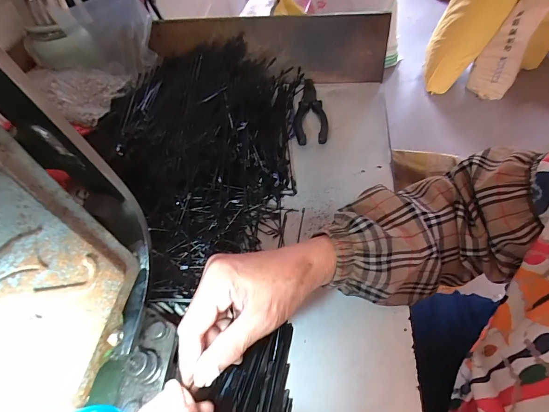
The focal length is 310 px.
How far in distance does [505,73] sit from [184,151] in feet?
6.157

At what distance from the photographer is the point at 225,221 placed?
374mm

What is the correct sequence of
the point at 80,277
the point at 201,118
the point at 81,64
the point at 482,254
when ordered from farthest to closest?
the point at 81,64, the point at 201,118, the point at 482,254, the point at 80,277

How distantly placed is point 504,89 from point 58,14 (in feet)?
6.581

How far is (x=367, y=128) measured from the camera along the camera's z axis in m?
0.484

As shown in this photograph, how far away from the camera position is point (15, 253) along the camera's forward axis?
4.95 inches

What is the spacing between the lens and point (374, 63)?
20.59 inches

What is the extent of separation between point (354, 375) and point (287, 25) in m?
0.496

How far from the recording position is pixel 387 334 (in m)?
0.293

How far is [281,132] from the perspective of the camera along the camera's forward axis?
49.0 cm

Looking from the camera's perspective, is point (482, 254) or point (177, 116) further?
point (177, 116)

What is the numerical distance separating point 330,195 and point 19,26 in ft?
1.851

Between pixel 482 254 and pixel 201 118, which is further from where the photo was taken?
pixel 201 118

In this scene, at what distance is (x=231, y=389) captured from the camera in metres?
0.278

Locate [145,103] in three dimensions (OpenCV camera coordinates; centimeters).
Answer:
(-17.8, -14.4, 45.9)

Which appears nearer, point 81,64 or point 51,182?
point 51,182

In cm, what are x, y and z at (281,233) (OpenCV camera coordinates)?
(1.0, 3.3, 38.0)

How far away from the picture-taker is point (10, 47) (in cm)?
55.5

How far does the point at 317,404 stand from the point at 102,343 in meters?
0.186

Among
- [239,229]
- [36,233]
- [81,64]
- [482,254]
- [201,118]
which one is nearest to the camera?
[36,233]

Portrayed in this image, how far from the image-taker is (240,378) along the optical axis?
0.929 ft

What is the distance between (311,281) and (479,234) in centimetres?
16.6

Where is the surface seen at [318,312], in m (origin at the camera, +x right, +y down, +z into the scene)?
(0.046, 0.107, 0.312)
